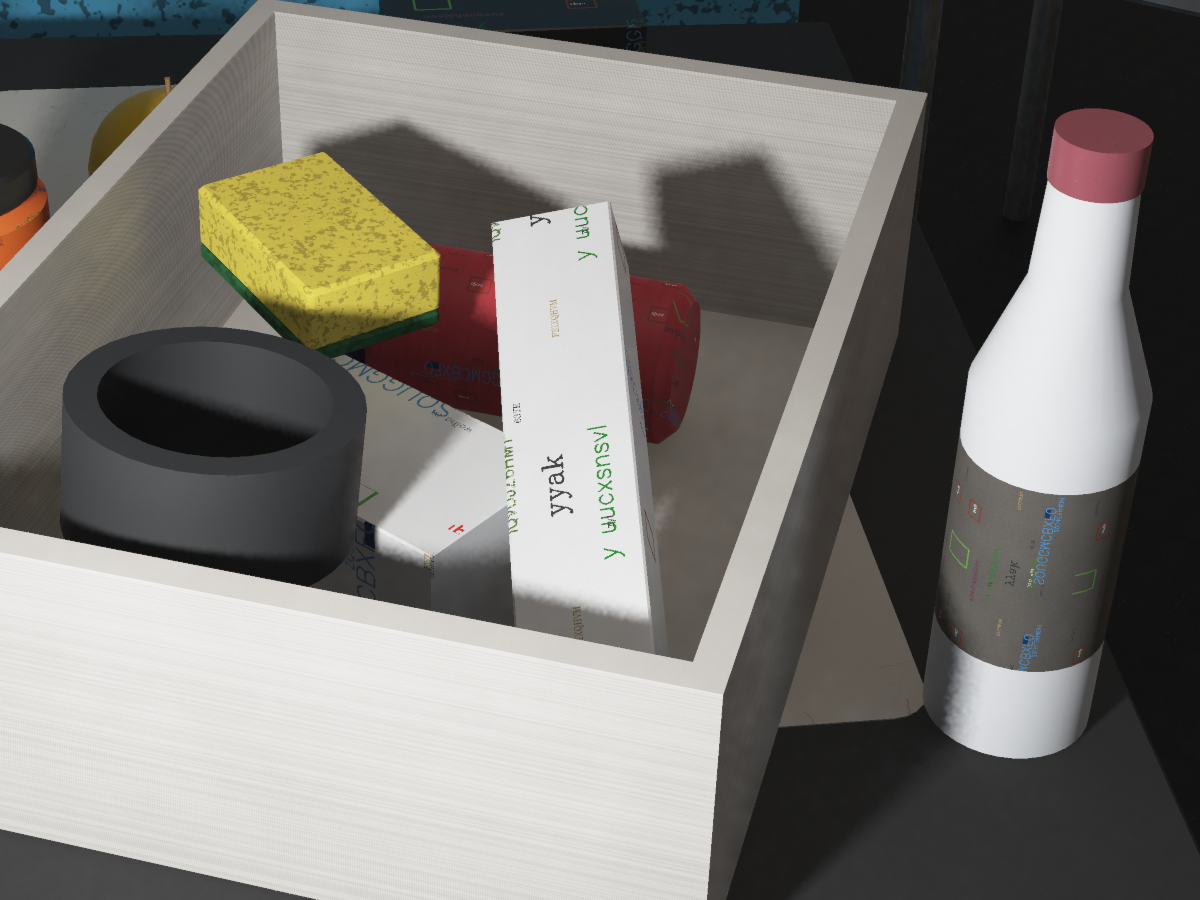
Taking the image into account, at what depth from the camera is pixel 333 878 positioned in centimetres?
74.1

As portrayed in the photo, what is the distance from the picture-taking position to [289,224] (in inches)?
34.72

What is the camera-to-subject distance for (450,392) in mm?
948

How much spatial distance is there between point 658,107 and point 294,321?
0.714ft

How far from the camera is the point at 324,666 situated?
0.690 meters

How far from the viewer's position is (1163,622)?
1.867 metres

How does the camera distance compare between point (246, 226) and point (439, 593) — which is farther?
point (246, 226)

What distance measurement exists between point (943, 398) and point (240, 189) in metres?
0.316

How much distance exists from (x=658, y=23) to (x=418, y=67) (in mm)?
454

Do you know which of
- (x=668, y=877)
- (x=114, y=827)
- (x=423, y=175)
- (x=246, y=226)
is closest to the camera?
(x=668, y=877)

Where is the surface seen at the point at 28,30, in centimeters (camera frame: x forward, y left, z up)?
(140.1, 34.7, 25.4)

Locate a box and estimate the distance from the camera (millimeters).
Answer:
[575,433], 777 millimeters

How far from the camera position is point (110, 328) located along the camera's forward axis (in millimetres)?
908

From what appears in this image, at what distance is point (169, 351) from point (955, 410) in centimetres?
36.8

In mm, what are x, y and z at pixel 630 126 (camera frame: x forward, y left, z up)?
(1006, -13, 141)

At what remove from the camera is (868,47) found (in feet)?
8.977

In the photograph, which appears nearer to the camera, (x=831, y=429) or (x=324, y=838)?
(x=324, y=838)

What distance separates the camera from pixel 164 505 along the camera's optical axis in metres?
0.715

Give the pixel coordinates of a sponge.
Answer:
[319,255]
